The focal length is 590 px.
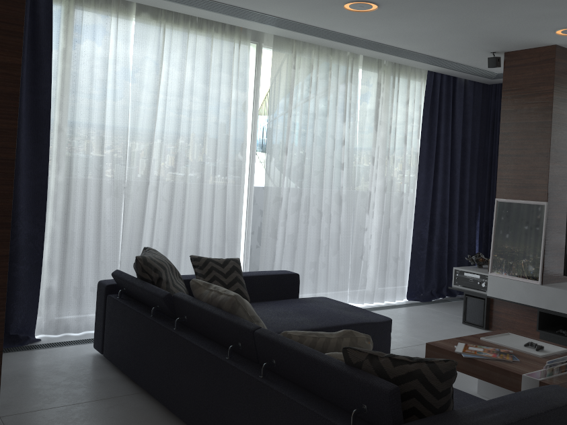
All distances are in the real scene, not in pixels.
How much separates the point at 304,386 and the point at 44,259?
270 cm

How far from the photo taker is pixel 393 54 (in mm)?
5753

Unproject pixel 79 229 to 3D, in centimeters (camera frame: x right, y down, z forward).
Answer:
(-154, 13, 449)

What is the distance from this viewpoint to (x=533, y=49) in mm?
5159

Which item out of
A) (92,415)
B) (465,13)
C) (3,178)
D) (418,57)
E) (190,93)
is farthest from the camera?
(418,57)

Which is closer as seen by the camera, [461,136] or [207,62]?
[207,62]

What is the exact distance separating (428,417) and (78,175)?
10.8 feet

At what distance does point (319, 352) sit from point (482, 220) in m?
5.39

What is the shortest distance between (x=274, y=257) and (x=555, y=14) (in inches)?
119

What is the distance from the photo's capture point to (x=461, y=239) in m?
7.08

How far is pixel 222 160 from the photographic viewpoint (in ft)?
16.9

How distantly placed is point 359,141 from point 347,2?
206 cm

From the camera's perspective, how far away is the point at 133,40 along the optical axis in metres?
4.70

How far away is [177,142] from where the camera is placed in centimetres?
485

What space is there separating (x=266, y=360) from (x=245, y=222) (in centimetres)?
290

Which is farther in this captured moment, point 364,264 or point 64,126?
point 364,264

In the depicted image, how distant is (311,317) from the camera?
13.7 feet

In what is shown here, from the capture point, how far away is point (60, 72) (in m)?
4.33

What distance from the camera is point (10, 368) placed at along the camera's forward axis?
3737mm

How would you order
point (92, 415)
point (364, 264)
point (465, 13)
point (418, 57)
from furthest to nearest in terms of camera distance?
point (364, 264) > point (418, 57) > point (465, 13) > point (92, 415)

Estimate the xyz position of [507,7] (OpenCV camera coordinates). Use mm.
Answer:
(1556, -1421, 4046)

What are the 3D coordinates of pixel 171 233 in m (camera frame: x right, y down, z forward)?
(-0.93, 0.17, 4.95)

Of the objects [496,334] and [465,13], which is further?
[465,13]
